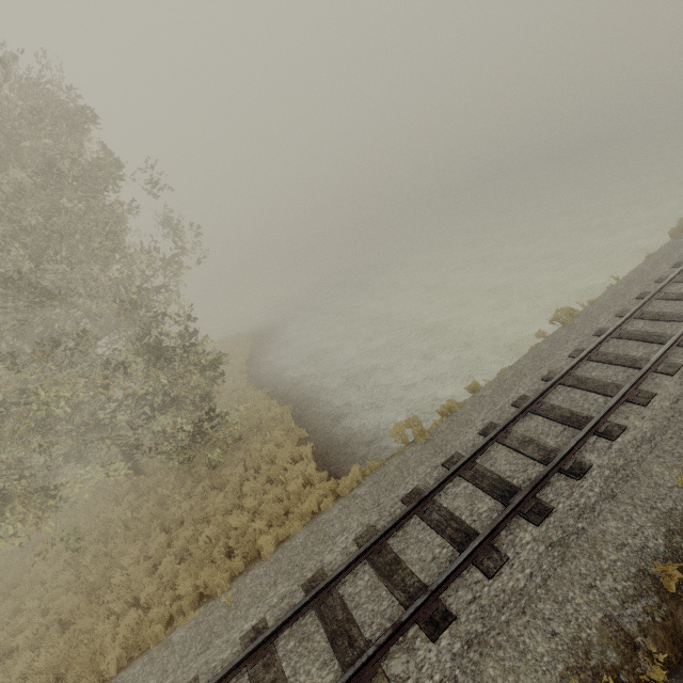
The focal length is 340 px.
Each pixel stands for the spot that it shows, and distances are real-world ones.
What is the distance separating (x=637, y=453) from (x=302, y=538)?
7709 mm

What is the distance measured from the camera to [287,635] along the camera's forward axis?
640cm

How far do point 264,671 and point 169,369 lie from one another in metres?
8.61

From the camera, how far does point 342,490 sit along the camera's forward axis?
9.48 meters

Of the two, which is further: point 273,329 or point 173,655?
point 273,329

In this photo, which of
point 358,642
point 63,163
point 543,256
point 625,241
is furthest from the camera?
point 543,256

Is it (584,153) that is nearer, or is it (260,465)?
(260,465)

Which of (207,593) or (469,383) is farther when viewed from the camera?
(469,383)

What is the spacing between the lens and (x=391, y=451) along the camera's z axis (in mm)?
10930

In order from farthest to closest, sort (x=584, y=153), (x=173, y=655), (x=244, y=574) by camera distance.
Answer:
1. (x=584, y=153)
2. (x=244, y=574)
3. (x=173, y=655)

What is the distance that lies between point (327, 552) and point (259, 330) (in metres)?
25.1

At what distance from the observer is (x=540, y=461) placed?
302 inches

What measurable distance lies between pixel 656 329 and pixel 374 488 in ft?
32.0

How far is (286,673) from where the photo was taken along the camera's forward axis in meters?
5.86

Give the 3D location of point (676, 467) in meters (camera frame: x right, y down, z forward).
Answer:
(6.56, 2.48, 6.70)

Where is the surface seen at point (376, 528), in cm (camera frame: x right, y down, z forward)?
(78, 421, 767)

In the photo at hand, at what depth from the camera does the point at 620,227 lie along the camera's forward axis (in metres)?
22.7
